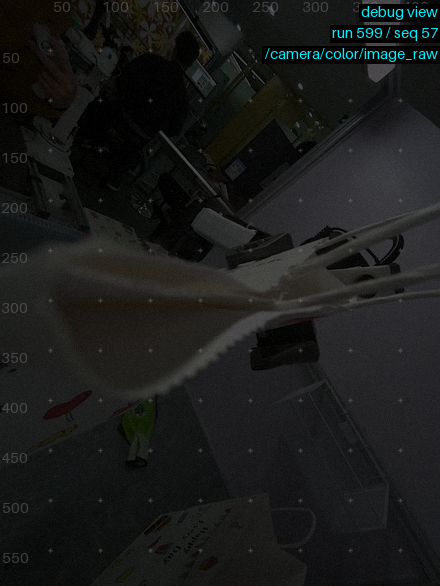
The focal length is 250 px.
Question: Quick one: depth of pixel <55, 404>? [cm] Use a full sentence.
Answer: The z-distance from the camera to pixel <55, 404> is 7.5 centimetres.

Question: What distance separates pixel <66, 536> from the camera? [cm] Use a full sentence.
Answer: The distance between the lens and pixel <66, 536> is 40.3 centimetres.

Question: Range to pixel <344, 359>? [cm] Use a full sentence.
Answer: The camera depth at pixel <344, 359> is 63.2 centimetres.

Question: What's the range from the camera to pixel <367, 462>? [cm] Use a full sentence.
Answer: From where the picture was taken, pixel <367, 462> is about 55.3 centimetres away.

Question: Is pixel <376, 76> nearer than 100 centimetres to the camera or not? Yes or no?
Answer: yes

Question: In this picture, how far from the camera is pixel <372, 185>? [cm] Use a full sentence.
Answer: Judging by eye, pixel <372, 185> is 66.8 centimetres from the camera.

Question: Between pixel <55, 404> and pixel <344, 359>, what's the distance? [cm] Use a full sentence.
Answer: Taking depth into account, pixel <55, 404> and pixel <344, 359> are 67.4 centimetres apart.

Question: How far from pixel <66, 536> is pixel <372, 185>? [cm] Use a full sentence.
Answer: The straight-line distance between pixel <372, 185> and pixel <66, 536> is 97.7 centimetres.

